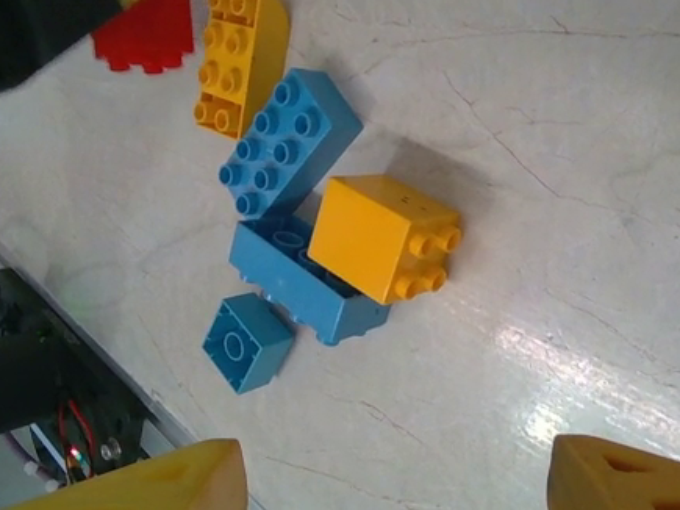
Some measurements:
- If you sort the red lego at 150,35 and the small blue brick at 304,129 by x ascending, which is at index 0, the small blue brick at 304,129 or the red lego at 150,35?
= the red lego
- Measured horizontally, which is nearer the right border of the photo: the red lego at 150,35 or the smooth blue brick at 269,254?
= the smooth blue brick
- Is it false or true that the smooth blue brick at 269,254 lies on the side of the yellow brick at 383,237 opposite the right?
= true
